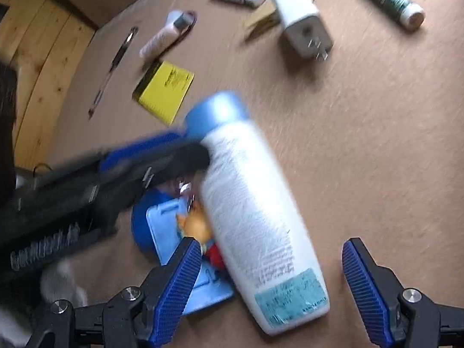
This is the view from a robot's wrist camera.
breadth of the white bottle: 47mm
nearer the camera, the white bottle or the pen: the white bottle
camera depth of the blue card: 151mm
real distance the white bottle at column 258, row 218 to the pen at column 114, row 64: 348mm
